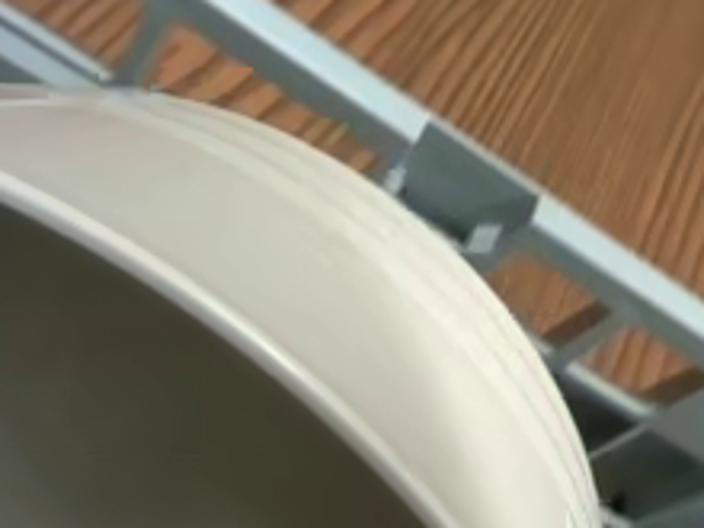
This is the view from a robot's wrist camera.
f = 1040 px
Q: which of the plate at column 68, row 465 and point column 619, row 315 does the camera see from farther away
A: Point column 619, row 315
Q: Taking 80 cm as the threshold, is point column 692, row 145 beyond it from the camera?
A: No
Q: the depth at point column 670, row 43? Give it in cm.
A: Roughly 43.4 cm
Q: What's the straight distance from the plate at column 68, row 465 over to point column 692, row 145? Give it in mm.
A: Roughly 326 mm
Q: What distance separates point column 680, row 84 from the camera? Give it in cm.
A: Roughly 42.4 cm
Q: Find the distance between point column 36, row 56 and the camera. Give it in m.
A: Roughly 0.235 m
